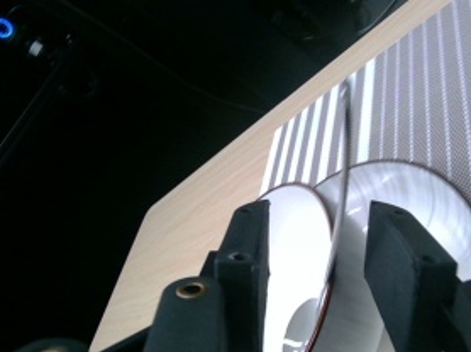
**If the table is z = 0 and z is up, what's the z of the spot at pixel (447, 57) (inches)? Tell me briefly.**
Its height is 0 inches.

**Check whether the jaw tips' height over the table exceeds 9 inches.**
no

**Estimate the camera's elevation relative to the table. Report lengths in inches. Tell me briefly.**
The camera is at 6 inches.

